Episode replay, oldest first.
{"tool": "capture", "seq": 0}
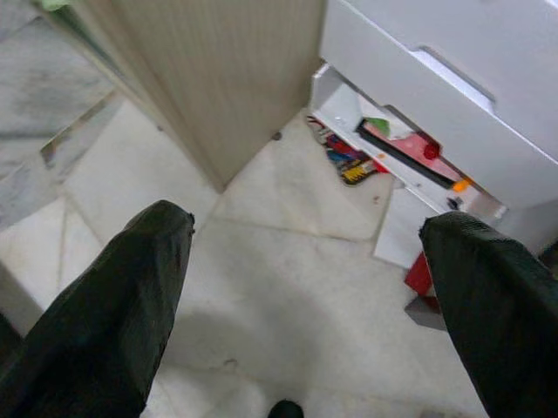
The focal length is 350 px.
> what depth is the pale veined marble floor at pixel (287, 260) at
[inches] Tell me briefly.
About 28.1 inches from the camera.
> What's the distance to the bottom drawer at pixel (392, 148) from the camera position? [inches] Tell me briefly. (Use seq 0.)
Depth: 27.1 inches.
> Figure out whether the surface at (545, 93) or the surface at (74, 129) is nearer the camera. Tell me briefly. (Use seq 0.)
The surface at (545, 93) is closest.
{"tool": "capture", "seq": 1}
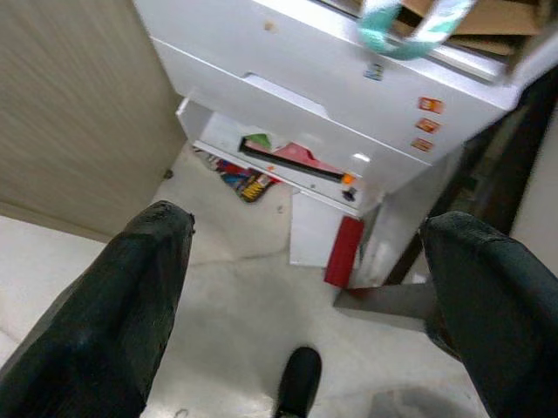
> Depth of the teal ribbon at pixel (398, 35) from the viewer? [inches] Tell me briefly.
About 10.1 inches from the camera.
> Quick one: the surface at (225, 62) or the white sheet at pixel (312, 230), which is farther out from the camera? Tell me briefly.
The white sheet at pixel (312, 230) is deeper.
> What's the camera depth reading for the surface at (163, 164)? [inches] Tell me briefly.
It's 28.2 inches away.
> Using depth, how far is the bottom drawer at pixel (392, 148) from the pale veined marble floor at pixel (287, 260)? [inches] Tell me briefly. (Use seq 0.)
Straight line: 12.0 inches.
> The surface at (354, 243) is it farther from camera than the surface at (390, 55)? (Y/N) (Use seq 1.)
Y
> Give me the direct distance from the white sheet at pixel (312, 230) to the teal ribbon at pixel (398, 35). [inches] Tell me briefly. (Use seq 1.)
Around 19.9 inches.
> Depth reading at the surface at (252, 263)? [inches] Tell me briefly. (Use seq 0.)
I'd say 28.1 inches.
